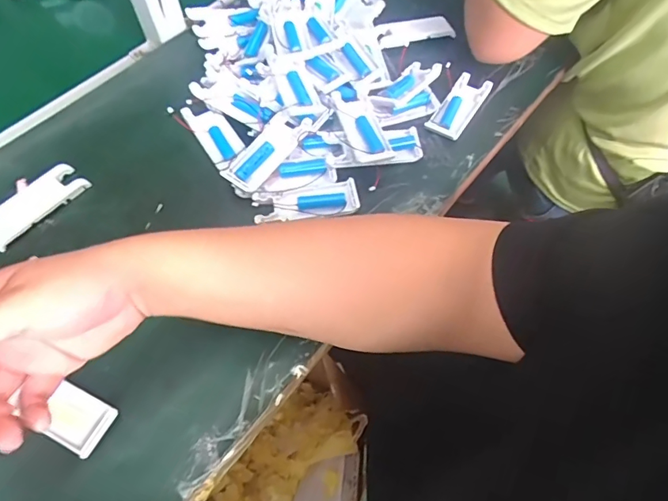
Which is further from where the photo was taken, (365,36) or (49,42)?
(49,42)

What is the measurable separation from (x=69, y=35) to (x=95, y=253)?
0.596 m

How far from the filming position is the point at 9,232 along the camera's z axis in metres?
0.460

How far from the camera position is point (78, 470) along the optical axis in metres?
0.359

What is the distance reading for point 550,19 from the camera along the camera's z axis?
1.508 feet

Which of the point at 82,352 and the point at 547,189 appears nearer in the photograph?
the point at 82,352

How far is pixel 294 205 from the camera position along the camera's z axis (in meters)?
0.459

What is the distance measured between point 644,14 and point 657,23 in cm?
1.6

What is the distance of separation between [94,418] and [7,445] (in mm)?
90

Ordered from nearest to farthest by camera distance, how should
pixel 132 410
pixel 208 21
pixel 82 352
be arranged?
1. pixel 82 352
2. pixel 132 410
3. pixel 208 21

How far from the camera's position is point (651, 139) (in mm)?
550

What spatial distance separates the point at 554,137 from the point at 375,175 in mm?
331

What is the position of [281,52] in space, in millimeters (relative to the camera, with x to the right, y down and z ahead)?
(-57, -217, 506)

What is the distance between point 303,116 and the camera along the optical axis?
491 millimetres

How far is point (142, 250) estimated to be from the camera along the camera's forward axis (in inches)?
12.49

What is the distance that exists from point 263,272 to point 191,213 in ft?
0.539

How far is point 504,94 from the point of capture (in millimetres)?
539

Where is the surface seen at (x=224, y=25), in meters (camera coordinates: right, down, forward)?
(-0.139, -0.286, 0.590)

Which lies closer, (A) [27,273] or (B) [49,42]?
(A) [27,273]

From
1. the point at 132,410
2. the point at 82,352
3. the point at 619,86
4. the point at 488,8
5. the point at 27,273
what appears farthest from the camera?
the point at 619,86

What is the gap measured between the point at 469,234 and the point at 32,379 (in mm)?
335

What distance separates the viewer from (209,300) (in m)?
0.337

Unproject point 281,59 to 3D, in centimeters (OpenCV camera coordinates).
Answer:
(-5.7, -20.9, 50.6)
